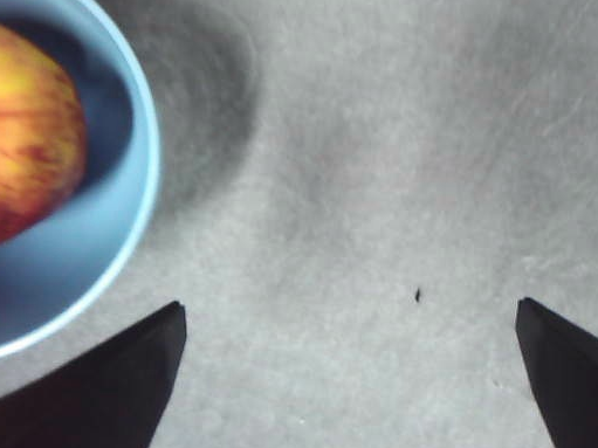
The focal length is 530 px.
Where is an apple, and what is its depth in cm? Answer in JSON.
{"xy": [14, 128], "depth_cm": 14.1}
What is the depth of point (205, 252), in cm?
20.7
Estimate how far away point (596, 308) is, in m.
0.225
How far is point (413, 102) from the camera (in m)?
0.217
